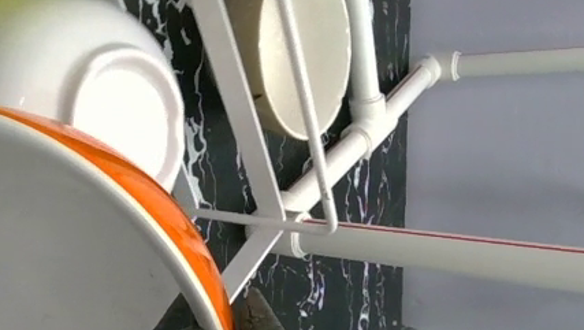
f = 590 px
Pick the farther one: point column 238, row 329 or point column 462, row 160. Answer in JSON.
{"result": "point column 462, row 160"}

How far apart, point to point, are point column 100, row 117 and point column 446, row 188? Use centimeters. Answer in JSON.
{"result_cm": 62}

nearer the camera? point column 100, row 117 or point column 266, row 160
Answer in JSON.
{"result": "point column 100, row 117"}

Distance of point column 462, row 160 relative to point column 238, row 329? Use centimeters. Answer in JSON.
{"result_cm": 67}

Estimate the true distance between point column 266, row 160 and point column 473, row 100. Use centimeters. Answer in JSON.
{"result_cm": 52}

